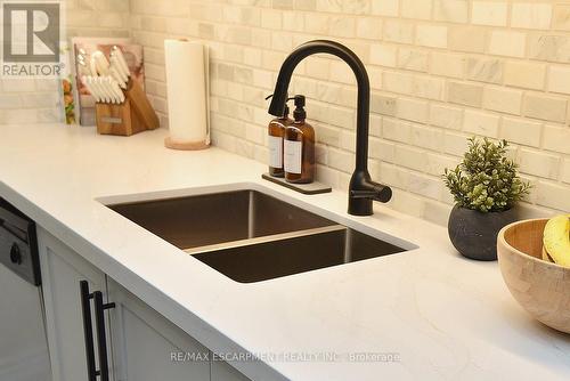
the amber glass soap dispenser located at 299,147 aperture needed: 7 centimeters
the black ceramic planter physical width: 13 centimeters
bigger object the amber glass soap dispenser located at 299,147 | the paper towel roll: the paper towel roll
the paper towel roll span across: 11 centimeters
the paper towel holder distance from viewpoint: 284 centimeters
